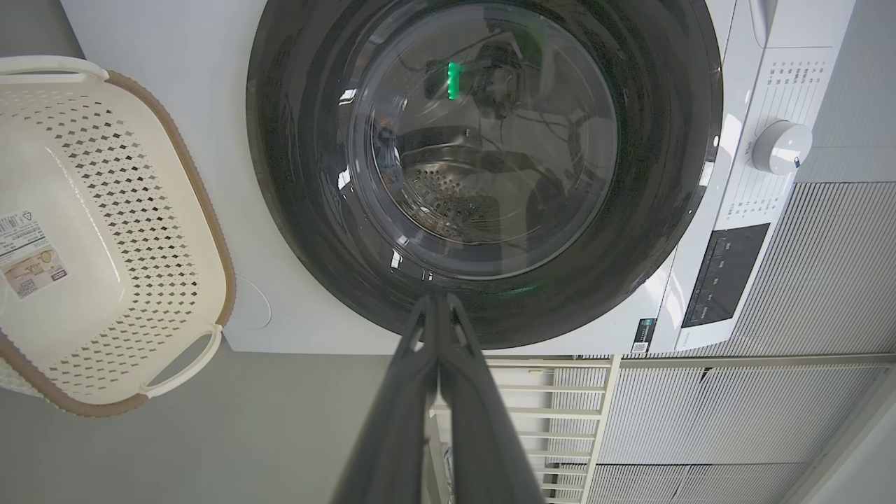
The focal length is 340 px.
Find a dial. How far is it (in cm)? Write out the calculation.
Pixel: (782, 148)
Edges: (774, 173), (790, 122)
Apparent size = √((790 - 774)² + (173 - 122)²) = 53 px
Physical size ≈ 4.7 cm
Distance = focal length · physical size / apparent size = 340 · 4.7 / 53 = 30.2 cm
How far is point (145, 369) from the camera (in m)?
0.325
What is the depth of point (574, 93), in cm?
34.3
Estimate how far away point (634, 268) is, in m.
0.359
